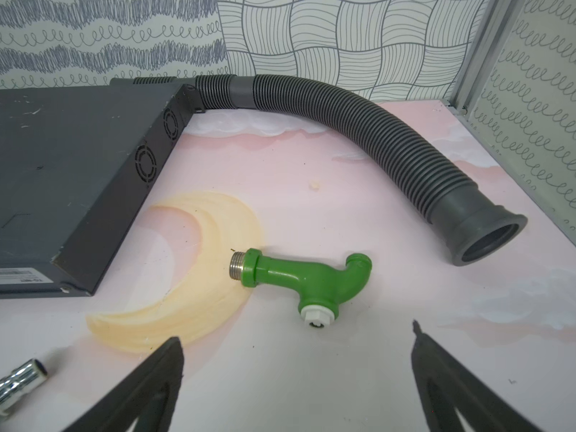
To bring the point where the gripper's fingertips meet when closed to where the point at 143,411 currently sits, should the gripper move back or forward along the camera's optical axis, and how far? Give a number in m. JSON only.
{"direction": "back", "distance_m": 0.020}

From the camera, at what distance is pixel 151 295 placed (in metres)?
0.20

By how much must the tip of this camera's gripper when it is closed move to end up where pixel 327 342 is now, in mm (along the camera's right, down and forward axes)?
(24, 32, 71)

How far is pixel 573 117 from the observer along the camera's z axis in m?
0.26

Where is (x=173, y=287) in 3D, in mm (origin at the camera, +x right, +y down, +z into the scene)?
(-92, 54, 199)

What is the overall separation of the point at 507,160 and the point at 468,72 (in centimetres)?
14.9

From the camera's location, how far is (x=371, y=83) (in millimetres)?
409

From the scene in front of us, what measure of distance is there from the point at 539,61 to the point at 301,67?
1.047ft

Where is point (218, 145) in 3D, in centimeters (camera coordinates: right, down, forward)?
(-9.3, -8.9, 32.9)

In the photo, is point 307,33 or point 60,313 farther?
point 307,33

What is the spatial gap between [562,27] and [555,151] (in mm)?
133

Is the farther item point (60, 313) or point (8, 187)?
point (8, 187)

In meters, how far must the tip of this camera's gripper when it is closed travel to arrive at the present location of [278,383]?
0.08

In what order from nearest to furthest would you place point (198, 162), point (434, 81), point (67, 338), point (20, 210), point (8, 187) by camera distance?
point (67, 338), point (20, 210), point (8, 187), point (198, 162), point (434, 81)

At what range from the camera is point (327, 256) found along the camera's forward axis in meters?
0.21

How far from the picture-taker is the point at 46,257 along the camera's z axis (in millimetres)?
168

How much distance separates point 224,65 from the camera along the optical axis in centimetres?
38.7

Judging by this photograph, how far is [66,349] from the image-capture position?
0.17 m

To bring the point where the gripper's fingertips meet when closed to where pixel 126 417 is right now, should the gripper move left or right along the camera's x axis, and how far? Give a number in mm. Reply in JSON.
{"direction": "left", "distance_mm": 47}

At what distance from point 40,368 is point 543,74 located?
0.56 m

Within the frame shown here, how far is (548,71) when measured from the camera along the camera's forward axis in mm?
289

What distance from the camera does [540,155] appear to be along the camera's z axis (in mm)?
306

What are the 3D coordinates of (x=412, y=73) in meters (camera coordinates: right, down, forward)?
(0.212, -0.225, 0.400)

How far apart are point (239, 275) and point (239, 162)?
0.521ft

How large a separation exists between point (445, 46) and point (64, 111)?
552 mm

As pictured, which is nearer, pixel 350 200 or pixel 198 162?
pixel 350 200

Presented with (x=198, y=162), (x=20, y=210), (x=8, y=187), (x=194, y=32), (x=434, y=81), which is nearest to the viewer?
(x=20, y=210)
